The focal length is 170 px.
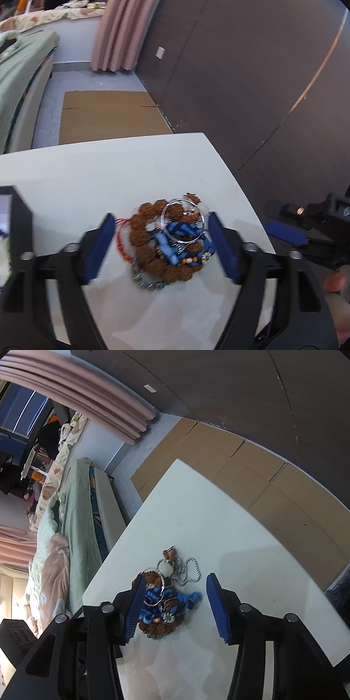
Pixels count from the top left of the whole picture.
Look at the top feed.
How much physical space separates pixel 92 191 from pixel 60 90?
1241 millimetres

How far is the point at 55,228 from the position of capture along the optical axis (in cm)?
13.7

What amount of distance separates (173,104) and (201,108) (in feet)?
0.84

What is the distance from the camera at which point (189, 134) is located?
0.32 m

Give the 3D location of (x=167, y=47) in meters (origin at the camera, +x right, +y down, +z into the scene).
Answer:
(-0.031, -0.920, 0.934)

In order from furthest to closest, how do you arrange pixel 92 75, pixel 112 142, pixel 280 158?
pixel 92 75 → pixel 280 158 → pixel 112 142

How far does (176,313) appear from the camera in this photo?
13.4 centimetres

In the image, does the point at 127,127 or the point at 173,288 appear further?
the point at 127,127

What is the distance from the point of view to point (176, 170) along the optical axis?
252 mm

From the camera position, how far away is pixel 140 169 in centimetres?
22.7

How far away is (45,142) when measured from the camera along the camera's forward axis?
2.127 feet

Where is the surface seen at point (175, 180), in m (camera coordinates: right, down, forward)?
(0.001, 0.008, 0.239)

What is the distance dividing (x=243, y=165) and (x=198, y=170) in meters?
0.47

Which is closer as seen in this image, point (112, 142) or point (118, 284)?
point (118, 284)

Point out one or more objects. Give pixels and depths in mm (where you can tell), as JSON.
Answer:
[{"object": "dark wall", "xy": [241, 80], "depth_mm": 581}, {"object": "white table", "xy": [96, 177], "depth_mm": 192}, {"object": "silver bangle", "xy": [182, 221]}]

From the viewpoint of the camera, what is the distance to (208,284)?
16.7 centimetres

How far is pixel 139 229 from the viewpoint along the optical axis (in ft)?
0.52

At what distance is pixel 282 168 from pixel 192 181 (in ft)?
1.49
